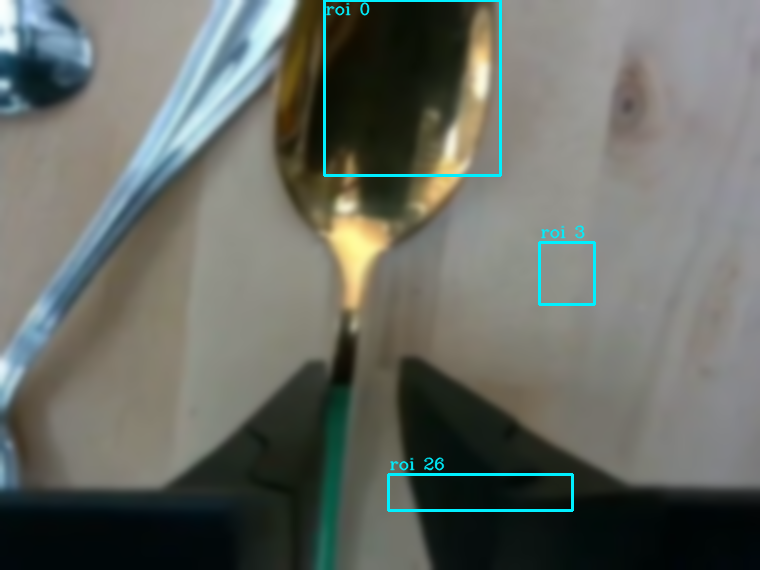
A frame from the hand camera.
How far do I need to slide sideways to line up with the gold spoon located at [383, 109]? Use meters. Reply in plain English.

For the fingers to line up with the gold spoon located at [383, 109], the hand should shift 0.003 meters right.

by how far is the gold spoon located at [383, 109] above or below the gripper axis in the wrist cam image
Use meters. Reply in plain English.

Viewed through the wrist-mounted camera, the gold spoon located at [383, 109] is displaced vertically from the gripper's boresight by 0.054 meters up.

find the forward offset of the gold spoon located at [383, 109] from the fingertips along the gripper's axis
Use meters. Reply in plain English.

Depth-wise, along the approach, the gold spoon located at [383, 109] lies in front of the fingers by 0.010 meters.

